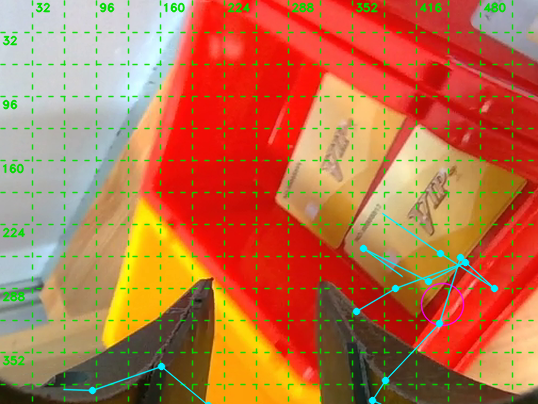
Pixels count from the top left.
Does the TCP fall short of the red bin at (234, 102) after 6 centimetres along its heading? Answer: Yes.
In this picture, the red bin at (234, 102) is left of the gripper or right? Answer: Left.
